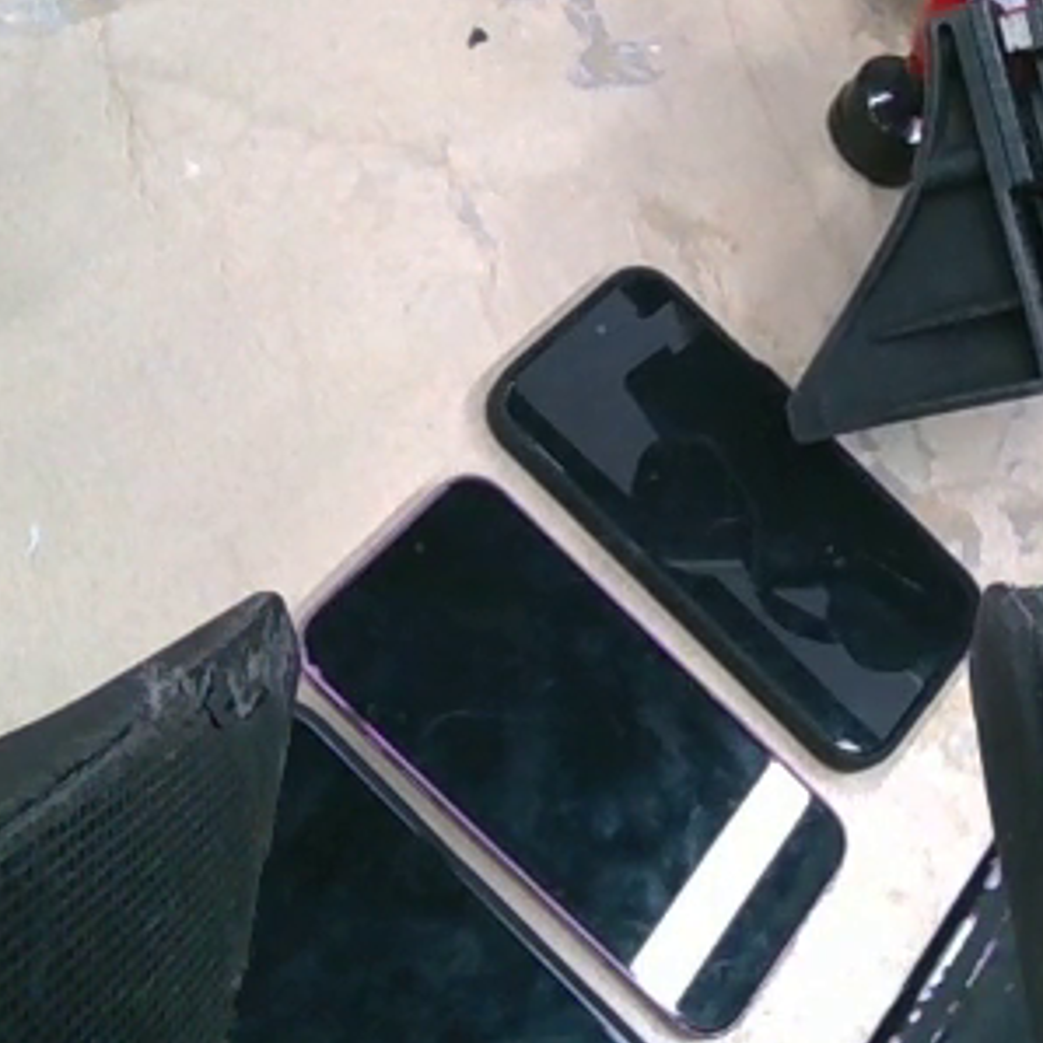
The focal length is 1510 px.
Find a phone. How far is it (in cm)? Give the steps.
Pixel: (747, 519)
Edges: (553, 325), (929, 701)
Size in the image = sqrt((929 - 553)^2 + (701 - 325)^2) = 532 px
True size ≈ 15.3 cm
Depth = focal length * true size / size in the image = 1510 * 15.3 / 532 = 43.4 cm
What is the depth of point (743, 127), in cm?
50.5
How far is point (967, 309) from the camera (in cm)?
39.1
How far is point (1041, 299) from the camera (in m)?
0.381
